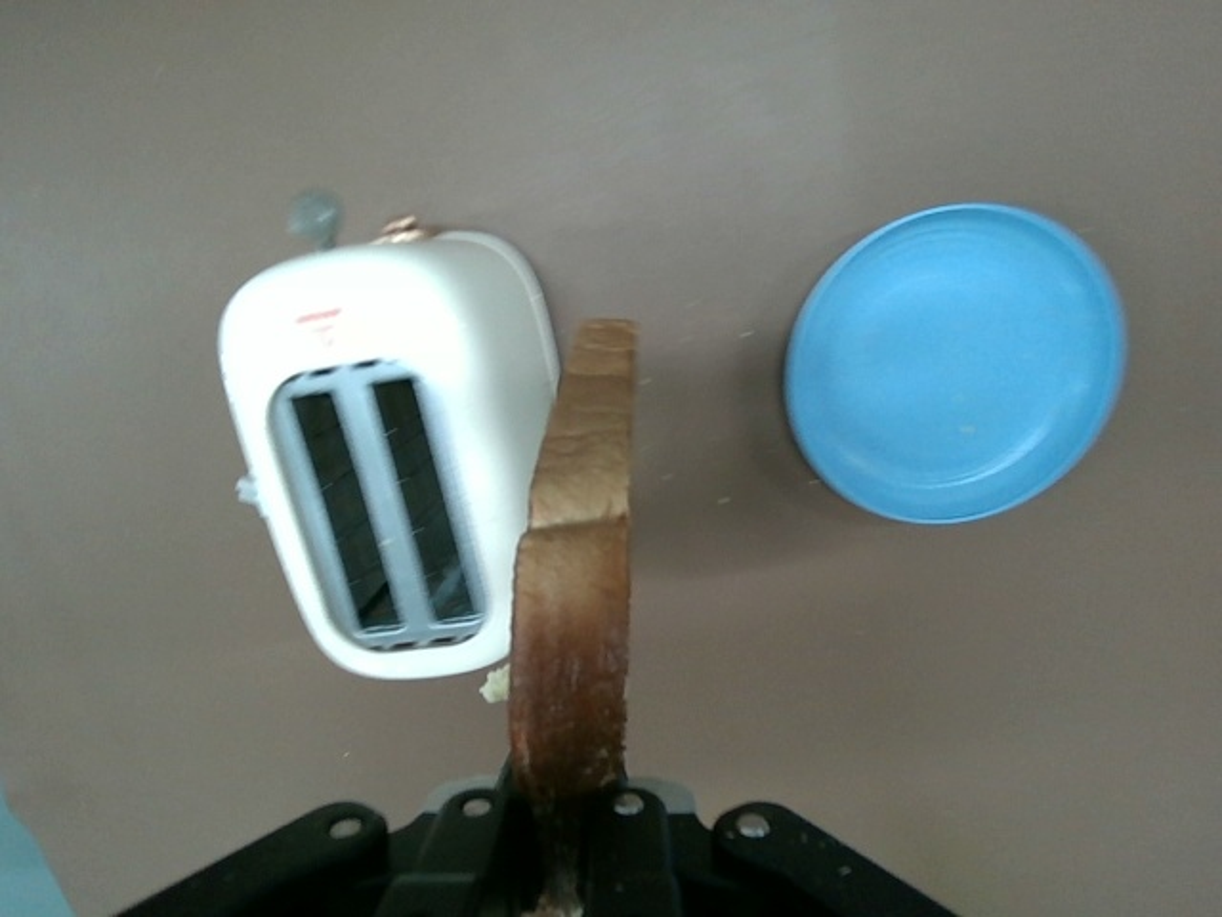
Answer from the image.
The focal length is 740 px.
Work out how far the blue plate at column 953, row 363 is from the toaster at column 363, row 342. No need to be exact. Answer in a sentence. The toaster lies at a distance from the blue plate of about 36 cm.
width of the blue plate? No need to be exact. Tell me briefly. The width of the blue plate is 20 cm.
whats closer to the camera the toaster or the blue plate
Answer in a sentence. Of the toaster and the blue plate, the one in front from the camera's view is the toaster.
